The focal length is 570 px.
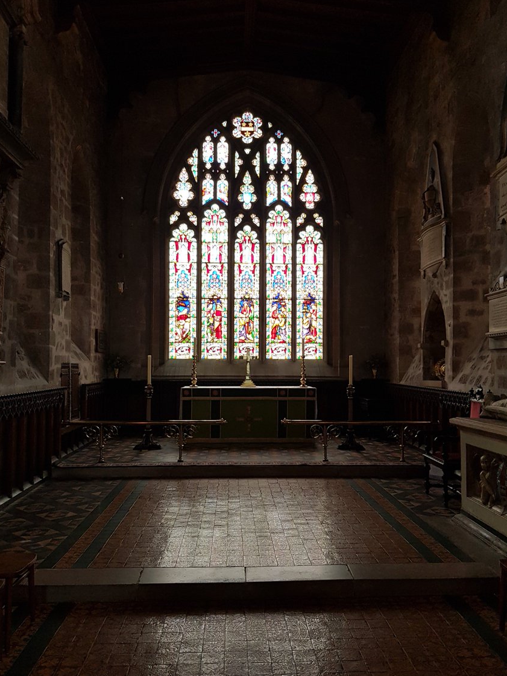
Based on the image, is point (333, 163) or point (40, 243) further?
point (333, 163)

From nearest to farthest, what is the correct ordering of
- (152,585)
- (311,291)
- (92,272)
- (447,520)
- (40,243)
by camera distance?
(152,585), (447,520), (40,243), (92,272), (311,291)

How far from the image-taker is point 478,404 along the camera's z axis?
618cm

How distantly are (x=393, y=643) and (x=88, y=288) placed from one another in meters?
7.88

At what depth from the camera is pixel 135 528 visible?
472 centimetres

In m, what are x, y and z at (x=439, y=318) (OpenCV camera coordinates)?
(2.92, -0.31, 9.00)

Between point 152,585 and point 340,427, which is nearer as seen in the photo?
point 152,585

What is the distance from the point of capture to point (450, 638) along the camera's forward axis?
3.06 meters

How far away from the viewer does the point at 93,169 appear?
1001 cm

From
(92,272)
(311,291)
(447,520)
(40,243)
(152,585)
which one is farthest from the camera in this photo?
(311,291)

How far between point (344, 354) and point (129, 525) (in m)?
7.02

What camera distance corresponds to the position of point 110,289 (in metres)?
11.0

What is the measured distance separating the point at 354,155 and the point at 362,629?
386 inches

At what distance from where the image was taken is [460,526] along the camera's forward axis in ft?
15.6

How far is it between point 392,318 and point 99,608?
8.17m

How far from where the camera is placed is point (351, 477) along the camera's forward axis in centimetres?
683

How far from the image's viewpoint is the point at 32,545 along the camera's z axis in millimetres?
4326

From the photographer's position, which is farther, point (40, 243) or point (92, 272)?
point (92, 272)

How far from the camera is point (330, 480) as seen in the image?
21.9 feet

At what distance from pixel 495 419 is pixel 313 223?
24.9 ft

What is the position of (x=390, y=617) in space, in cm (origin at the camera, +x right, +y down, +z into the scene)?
(80, 162, 334)

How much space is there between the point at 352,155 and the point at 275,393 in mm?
5286

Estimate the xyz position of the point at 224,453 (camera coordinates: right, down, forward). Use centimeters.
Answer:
(-40, 161, 801)
